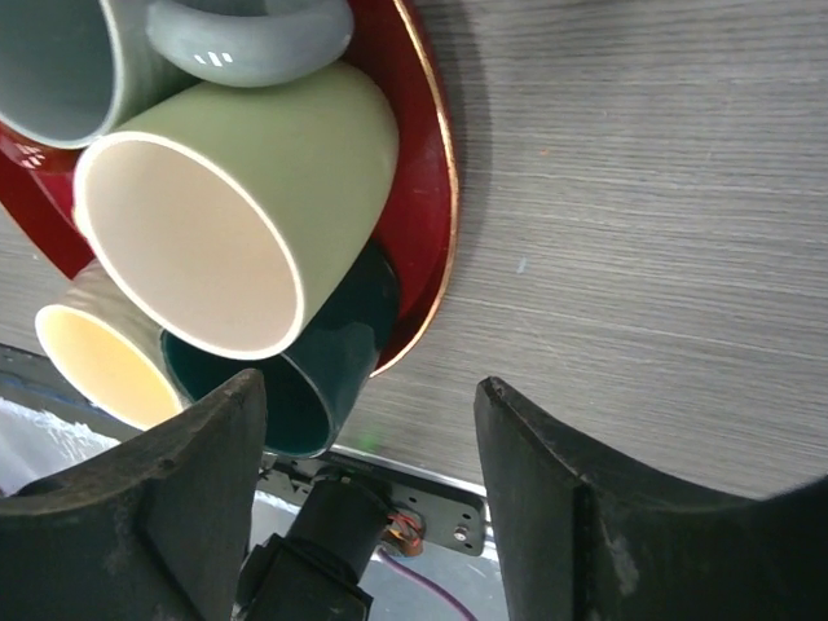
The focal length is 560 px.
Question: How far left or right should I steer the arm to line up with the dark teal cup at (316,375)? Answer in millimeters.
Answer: It comes to 21 mm to the left.

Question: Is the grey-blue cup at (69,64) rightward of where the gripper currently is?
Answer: no

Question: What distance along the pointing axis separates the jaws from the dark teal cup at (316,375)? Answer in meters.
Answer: About 0.040 m along the axis.

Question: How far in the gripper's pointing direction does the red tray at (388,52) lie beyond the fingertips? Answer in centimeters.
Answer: Approximately 12.5 cm.

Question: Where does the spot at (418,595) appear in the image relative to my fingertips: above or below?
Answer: In the image, the spot at (418,595) is below the fingertips.

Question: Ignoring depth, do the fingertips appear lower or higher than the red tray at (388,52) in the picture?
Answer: In the picture, the fingertips appear lower than the red tray at (388,52).

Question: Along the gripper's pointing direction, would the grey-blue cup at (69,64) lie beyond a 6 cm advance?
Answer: yes

